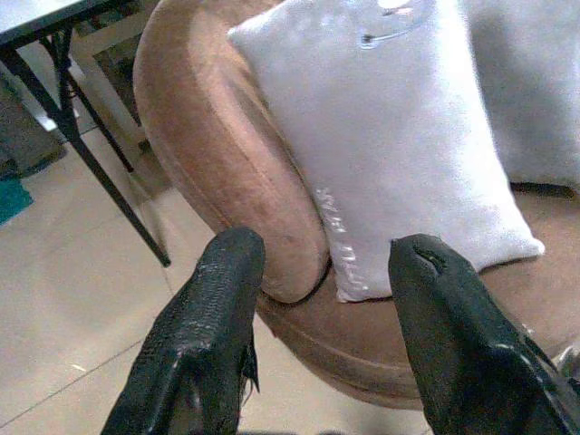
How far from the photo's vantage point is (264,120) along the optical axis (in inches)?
20.81

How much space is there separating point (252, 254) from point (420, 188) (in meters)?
0.402

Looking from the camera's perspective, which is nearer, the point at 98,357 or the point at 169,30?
the point at 169,30

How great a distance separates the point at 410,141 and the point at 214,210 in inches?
9.74

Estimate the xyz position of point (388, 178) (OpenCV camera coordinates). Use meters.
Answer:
(0.114, -0.047, 0.456)

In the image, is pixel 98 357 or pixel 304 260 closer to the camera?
pixel 304 260

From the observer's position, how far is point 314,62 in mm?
458

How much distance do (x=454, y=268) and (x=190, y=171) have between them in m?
0.394

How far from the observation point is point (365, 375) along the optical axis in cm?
54.4

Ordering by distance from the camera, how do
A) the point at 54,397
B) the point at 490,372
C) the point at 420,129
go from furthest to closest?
the point at 54,397
the point at 420,129
the point at 490,372

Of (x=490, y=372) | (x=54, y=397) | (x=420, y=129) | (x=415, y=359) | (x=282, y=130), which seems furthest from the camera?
(x=54, y=397)

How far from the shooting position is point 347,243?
496 millimetres

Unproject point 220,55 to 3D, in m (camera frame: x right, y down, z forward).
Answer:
(-0.108, -0.231, 0.525)

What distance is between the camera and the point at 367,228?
48.0 cm

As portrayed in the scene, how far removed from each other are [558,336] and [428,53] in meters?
0.393

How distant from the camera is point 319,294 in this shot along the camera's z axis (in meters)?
0.563

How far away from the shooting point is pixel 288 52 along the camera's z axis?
1.556 ft

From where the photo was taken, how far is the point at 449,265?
78 millimetres

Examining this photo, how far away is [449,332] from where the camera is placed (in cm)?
6.8

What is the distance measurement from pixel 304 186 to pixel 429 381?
444mm

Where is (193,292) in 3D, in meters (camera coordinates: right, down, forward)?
(-0.019, 0.014, 0.070)

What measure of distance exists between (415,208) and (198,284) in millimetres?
426

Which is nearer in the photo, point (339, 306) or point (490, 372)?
point (490, 372)
